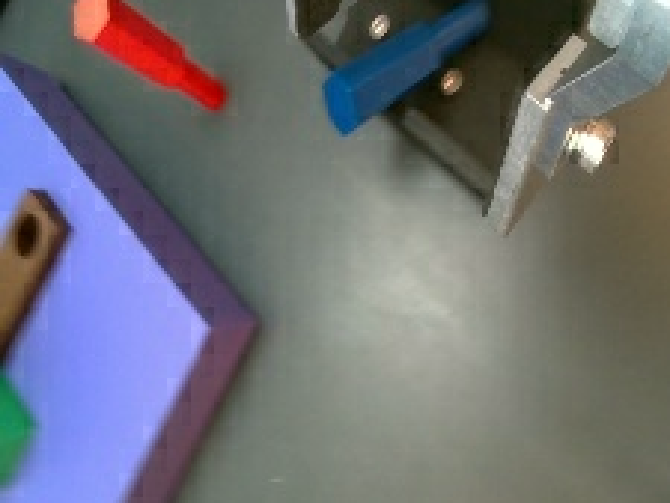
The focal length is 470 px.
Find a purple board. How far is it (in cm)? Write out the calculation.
Location: (132, 343)
Edges: (31, 314), (248, 314)
Size in pixels = 248 - 31 = 217 px
True size: about 12.4 cm
Depth = focal length * true size / size in pixels = 470 * 12.4 / 217 = 26.9 cm
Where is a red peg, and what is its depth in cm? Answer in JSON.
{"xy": [105, 22], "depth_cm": 21.6}
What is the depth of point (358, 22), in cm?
28.4
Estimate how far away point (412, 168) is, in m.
0.272
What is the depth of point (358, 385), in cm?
26.5
